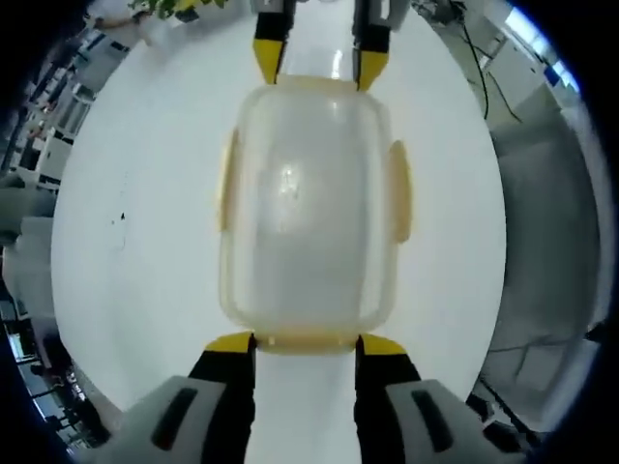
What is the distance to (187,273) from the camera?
0.22m

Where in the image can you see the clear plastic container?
(305, 208)

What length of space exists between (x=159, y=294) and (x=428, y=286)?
0.34 meters

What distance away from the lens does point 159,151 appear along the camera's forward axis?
0.766ft

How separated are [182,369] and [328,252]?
0.27 metres

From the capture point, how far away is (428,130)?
0.696ft

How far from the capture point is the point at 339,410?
0.19m

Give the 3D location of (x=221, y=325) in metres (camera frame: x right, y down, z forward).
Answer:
(-0.099, 0.100, 0.209)

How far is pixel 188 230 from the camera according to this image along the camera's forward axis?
220mm

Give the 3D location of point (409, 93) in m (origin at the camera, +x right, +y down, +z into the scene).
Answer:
(0.154, -0.220, 0.218)

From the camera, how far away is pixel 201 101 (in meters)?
0.23

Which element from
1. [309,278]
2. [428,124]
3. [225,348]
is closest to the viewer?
[225,348]

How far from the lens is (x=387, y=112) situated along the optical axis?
217 millimetres

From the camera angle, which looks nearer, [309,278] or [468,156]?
[309,278]

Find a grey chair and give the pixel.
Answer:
(546, 242)

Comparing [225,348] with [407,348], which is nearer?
[225,348]

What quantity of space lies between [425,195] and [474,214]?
8.5 cm

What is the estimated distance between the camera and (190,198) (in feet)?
0.73

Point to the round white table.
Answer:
(126,242)

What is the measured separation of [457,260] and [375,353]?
0.638 feet
